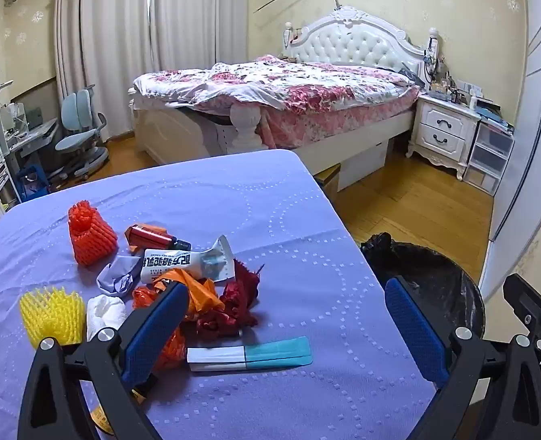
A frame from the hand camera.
Q1. Quick one: depth of the surface at column 391, row 207 in centimeters?
A1. roughly 129 cm

Q2. Estimate the distance from the camera to the white-and-teal packet at column 248, row 355. In centimeters, please.
A2. roughly 16 cm

Q3. How much farther away does the white nightstand at column 443, row 126 sit than the purple tablecloth at column 282, row 216 in centimeters?
A3. roughly 113 cm

Q4. How far back from the lens is the desk chair at column 80, row 131 in centimeters?
A4. roughly 177 cm

Q5. I'd like to know the distance between the surface at column 445, row 291 and the white nightstand at column 443, row 126. In centimeters, please.
A5. roughly 167 cm

Q6. How far is the surface at column 347, row 338 from where the picture was taken in centimeters?
A6. roughly 18 cm

Q7. Can you measure the white-and-teal packet at column 248, row 355 to the surface at column 159, row 250 in centimeters?
A7. roughly 14 cm

